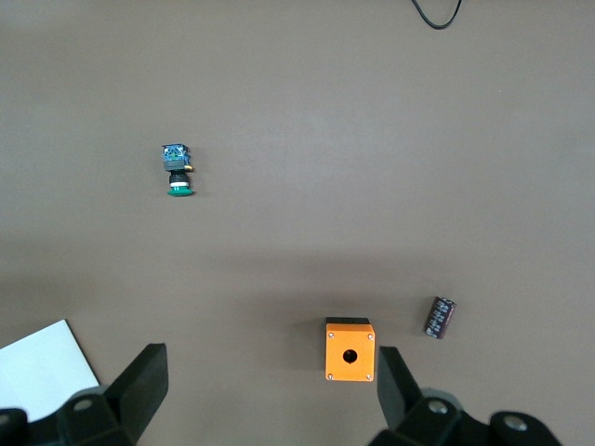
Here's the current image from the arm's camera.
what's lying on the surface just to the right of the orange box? a small dark cylinder with white printing is lying to the right of the orange box.
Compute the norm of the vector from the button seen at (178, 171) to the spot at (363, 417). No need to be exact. ~514 millimeters.
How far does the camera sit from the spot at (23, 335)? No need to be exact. ~626 millimeters.
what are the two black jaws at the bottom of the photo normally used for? gripping and picking things up
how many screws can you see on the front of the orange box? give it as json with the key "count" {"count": 4}
